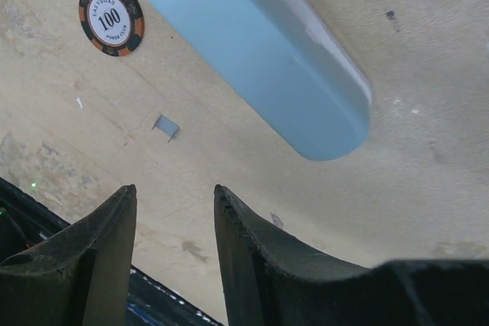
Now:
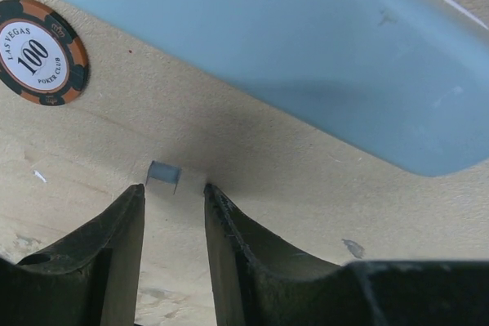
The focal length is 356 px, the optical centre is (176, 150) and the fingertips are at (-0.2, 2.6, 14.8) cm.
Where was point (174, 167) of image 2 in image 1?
[174, 124]
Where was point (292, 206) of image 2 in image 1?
[244, 178]
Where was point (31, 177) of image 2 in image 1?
[73, 101]
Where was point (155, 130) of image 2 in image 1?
[170, 94]
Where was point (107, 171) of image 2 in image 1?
[128, 113]
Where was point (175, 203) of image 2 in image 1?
[166, 151]
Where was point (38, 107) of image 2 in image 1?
[99, 53]
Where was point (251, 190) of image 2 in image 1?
[220, 158]
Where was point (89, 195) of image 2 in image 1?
[109, 127]
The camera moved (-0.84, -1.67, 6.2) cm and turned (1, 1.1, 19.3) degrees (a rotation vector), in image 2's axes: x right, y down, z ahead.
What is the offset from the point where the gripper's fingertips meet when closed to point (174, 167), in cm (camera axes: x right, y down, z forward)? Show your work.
Match in image 1: (174, 124)
Lens distortion: small
With the camera's turn undone = (174, 124) rotated by (-1, -1.1, -19.3) degrees = (160, 133)
Shift in y = 133 - 167 = -34 px
Pixels from centre = 133 - 150 = -17 px
Depth = (focal length * move down - pixels from centre * move ahead) / shift = (356 * (-1.67) - (-17) * 6.2) / (-34) = (-594.52 - (-105.4)) / (-34) = -489.12 / (-34) = 14.4 cm
Right of the camera = (x - centre x) * depth / focal length = (174 - 176) * 14.4 / 356 = -0.1 cm
Down from the camera = (y - centre y) * depth / focal length = (167 - 150) * 14.4 / 356 = 0.7 cm
From the fingertips = (right, down, depth) - fingertips = (-0.1, 0.7, 14.4) - (-0.2, 2.6, 14.8) = (0.1, -1.9, -0.4) cm
Would the fingertips close on that exact spot? maybe
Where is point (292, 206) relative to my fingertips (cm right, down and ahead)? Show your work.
Match in image 1: (244, 178)
Lens distortion: small
With the camera's turn undone = (244, 178) rotated by (-1, -1.1, -19.3) degrees = (244, 161)
Shift in x = 244 - 292 = -48 px
Pixels from centre = 244 - 176 = 68 px
Depth = (focal length * move right - pixels from centre * move ahead) / shift = (356 * (-0.84) - 68 * 6.2) / (-48) = (-299.04 - 421.6) / (-48) = -720.64 / (-48) = 15.0 cm
Right of the camera = (x - centre x) * depth / focal length = (292 - 176) * 15.0 / 356 = 4.9 cm
Down from the camera = (y - centre y) * depth / focal length = (206 - 150) * 15.0 / 356 = 2.4 cm
From the fingertips = (right, down, depth) - fingertips = (4.9, 2.4, 15.0) - (-0.2, 2.6, 14.8) = (5.1, -0.2, 0.2) cm
Would the fingertips close on that exact spot? no
